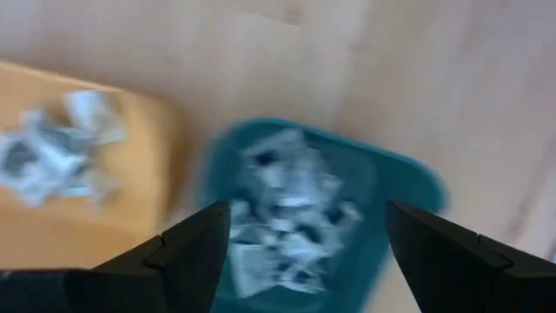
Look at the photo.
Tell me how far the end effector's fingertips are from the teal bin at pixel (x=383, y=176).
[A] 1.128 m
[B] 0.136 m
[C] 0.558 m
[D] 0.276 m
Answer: B
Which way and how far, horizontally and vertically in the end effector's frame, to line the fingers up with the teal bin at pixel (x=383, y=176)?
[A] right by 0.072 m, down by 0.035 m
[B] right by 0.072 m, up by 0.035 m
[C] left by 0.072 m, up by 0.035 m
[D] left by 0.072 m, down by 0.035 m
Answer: A
